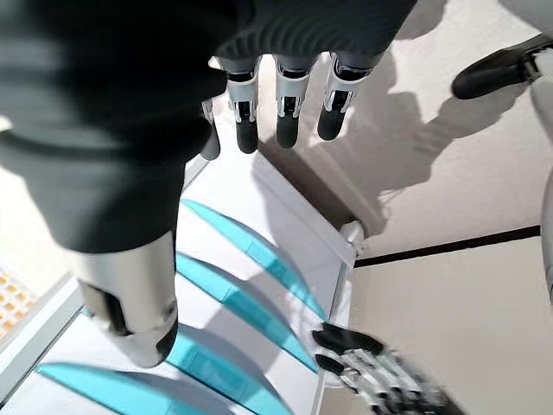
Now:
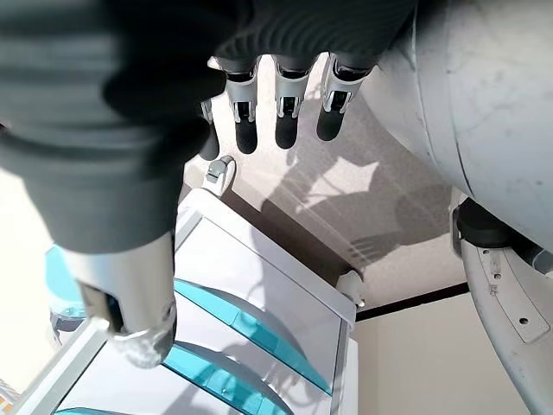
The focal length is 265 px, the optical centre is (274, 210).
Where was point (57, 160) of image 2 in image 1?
on the gripper
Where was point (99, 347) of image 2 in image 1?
hidden
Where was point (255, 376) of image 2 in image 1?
[263, 301]
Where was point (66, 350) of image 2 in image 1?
hidden
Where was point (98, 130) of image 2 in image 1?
on the gripper
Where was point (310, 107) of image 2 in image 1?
hidden
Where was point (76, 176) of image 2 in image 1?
on the gripper
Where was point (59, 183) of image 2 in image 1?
on the gripper
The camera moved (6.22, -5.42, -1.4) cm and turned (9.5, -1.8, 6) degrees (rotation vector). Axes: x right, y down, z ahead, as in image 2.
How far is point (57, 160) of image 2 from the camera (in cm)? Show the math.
Same point in image 1: it moves with the camera, so can't triangulate
Depth by eye ~ 4.3 cm
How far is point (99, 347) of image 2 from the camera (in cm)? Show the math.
Same point in image 1: hidden, so can't triangulate
Depth by eye ~ 48.0 cm
